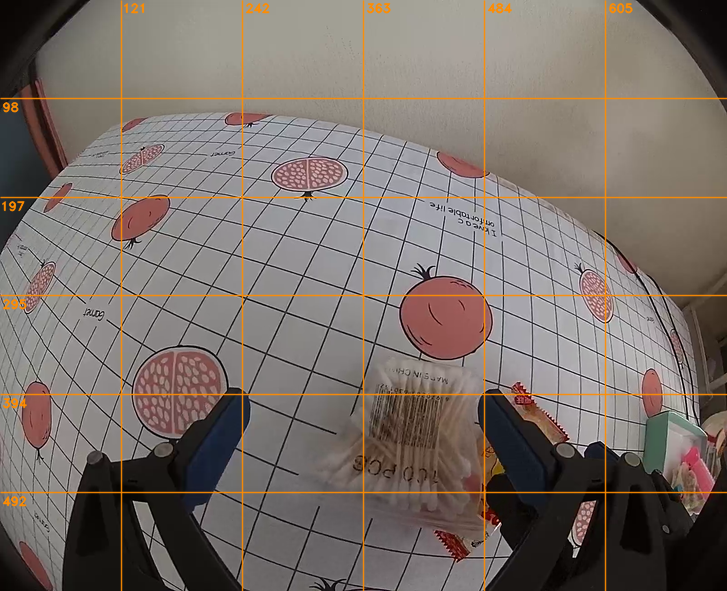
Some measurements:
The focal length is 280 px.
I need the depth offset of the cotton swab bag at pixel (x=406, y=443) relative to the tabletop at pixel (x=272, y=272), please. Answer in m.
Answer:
Approximately -0.069 metres.
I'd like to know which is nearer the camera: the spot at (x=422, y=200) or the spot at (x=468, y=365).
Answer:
The spot at (x=468, y=365) is closest.
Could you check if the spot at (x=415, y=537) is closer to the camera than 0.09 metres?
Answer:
No.
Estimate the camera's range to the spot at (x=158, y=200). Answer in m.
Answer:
0.203 metres.
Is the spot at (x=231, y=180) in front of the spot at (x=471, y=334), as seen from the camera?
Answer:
No.
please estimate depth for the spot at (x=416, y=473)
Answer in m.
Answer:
Approximately 0.104 metres.
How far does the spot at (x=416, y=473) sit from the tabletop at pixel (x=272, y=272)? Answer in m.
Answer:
They're about 0.148 metres apart.
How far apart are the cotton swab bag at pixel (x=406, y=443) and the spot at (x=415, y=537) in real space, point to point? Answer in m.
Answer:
About 0.068 metres, straight-line.
